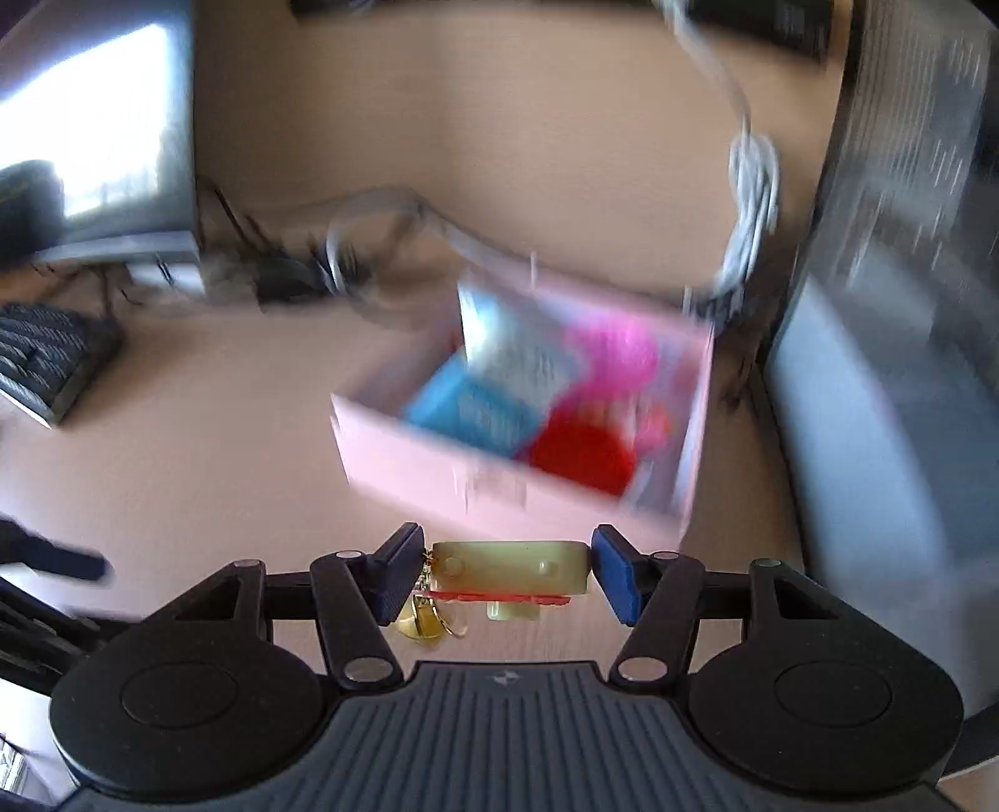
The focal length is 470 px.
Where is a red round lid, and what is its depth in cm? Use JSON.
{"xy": [584, 456], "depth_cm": 27.6}
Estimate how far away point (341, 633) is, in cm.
6.5
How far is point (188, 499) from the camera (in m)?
0.261
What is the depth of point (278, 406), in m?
0.329
